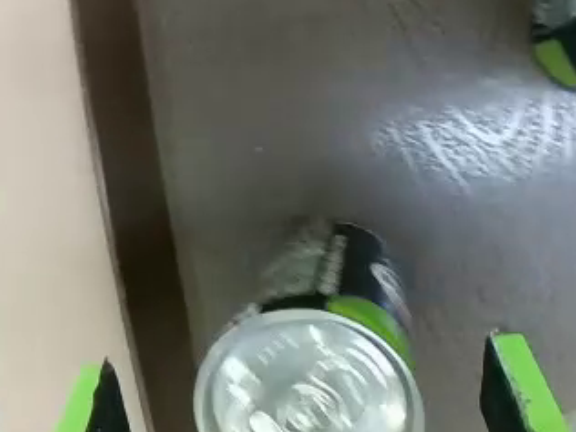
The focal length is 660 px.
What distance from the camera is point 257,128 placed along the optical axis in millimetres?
258

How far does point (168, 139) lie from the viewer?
263 millimetres

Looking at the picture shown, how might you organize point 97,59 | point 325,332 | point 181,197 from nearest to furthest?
point 325,332, point 97,59, point 181,197

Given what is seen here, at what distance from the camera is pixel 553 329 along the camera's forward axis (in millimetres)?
262

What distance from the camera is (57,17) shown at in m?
0.259

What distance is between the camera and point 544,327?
262 mm

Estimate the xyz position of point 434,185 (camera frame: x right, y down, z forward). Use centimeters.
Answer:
(5.8, -1.2, 25.6)

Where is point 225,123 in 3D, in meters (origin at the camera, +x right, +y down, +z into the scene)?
(-0.025, -0.037, 0.259)

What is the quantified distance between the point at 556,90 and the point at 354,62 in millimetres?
82

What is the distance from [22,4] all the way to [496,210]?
217 millimetres

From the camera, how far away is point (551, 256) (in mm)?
256

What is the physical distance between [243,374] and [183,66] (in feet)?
0.484

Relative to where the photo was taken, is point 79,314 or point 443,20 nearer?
point 443,20

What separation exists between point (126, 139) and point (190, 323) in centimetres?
8.2

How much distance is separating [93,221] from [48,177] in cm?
2.8

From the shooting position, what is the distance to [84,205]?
0.895ft

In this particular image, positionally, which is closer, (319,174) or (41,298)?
(319,174)

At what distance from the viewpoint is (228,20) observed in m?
0.252

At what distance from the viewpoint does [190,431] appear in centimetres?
28.0

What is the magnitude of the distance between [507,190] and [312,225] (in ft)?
0.259

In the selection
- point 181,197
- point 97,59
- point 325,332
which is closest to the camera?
point 325,332

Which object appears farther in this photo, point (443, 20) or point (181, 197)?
point (181, 197)

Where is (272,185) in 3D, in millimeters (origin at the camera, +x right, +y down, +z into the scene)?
(-6, -12, 262)
